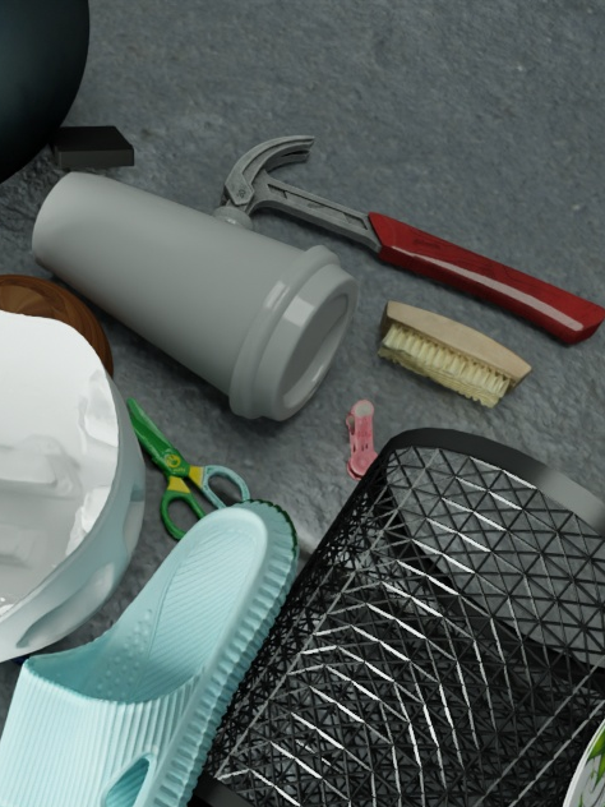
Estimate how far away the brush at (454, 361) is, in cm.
88.0
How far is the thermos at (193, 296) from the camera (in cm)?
84.9
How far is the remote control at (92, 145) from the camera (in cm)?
91.4
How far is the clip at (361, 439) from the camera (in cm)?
84.8
